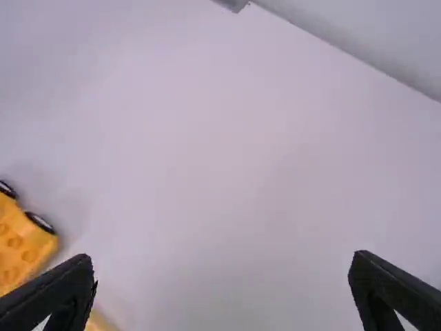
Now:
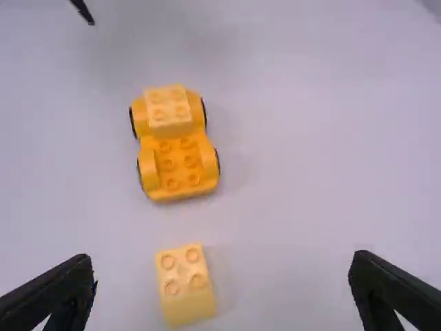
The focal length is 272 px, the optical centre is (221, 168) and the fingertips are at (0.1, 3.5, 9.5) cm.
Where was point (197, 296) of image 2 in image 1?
out of view
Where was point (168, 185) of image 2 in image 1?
[7, 278]
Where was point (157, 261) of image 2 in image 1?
out of view
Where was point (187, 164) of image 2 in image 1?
[14, 246]
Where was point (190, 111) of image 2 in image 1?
out of view
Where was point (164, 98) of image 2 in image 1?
out of view
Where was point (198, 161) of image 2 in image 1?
[20, 238]
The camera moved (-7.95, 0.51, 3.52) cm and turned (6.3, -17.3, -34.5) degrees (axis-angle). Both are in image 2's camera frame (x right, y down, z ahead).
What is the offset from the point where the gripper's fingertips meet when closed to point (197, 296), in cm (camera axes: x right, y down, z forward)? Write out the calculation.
In image 1: out of view, so can't triangulate
Depth by eye ≈ 16.7 cm
Right of the camera = (x - centre x) · depth / focal length = (197 - 221) · 16.7 / 272 = -1.5 cm
Down from the camera = (y - centre y) · depth / focal length = (296 - 168) · 16.7 / 272 = 7.9 cm
Offset = (right, down, depth) - fingertips = (-1.5, 7.9, 16.7) - (0.1, 3.5, 9.5) = (-1.6, 4.4, 7.2) cm
Between the fingers? no
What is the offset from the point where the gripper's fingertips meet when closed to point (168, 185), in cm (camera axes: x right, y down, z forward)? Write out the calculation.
In image 1: (7, 278)
Lens distortion: small
With the camera's turn undone = (7, 278) rotated by (-6.3, 17.3, 34.5) degrees = (84, 190)
Shift in x = 84 - 168 = -84 px
Pixels from centre = 84 - 221 = -137 px
Depth = (focal length · move right - pixels from centre · move ahead) / shift = (272 · (-7.95) - (-137) · 3.52) / (-84) = (-2162.4 - (-482.24)) / (-84) = -1680.16 / (-84) = 20.0 cm
Right of the camera = (x - centre x) · depth / focal length = (168 - 221) · 20.0 / 272 = -3.9 cm
Down from the camera = (y - centre y) · depth / focal length = (185 - 168) · 20.0 / 272 = 1.2 cm
Offset = (right, down, depth) - fingertips = (-3.9, 1.2, 20.0) - (0.1, 3.5, 9.5) = (-4.0, -2.3, 10.5) cm
Between the fingers? no
